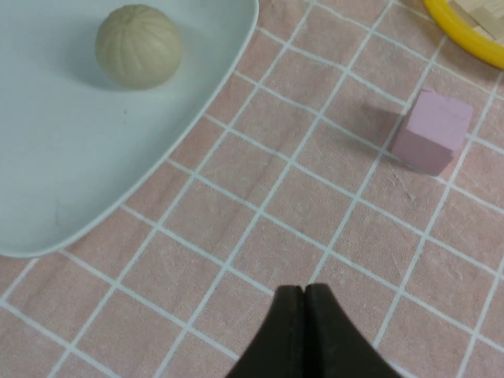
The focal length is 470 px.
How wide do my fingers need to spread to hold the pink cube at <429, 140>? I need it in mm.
My estimate is 37 mm.

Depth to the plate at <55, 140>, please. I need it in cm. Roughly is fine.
I'd estimate 30 cm.

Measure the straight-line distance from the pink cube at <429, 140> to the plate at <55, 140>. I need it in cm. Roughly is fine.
I get 23 cm.

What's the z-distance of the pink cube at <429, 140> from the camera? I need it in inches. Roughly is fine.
About 11 in from the camera.

